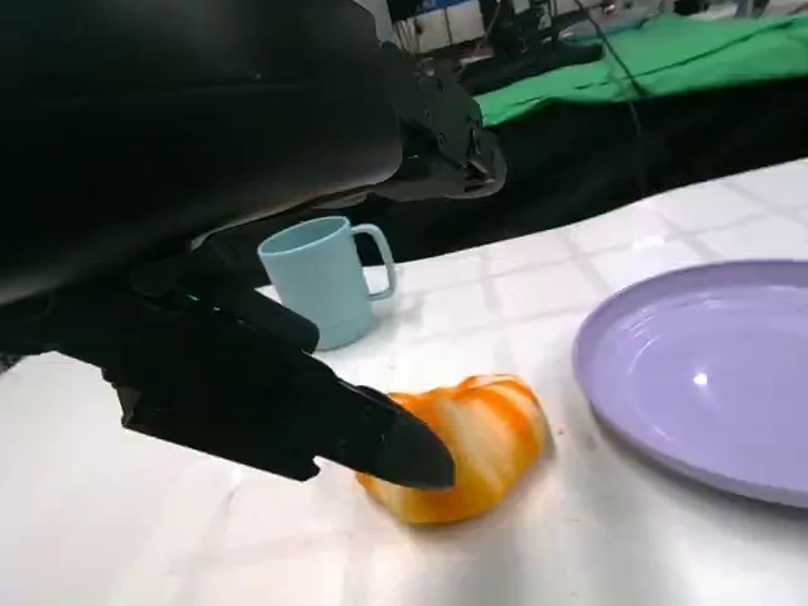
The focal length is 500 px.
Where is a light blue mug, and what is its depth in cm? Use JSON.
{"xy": [327, 278], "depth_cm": 39.5}
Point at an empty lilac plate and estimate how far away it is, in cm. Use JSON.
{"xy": [706, 373], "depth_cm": 28.1}
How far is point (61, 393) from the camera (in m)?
0.493
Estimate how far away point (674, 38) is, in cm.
87.6
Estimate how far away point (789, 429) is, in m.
0.235
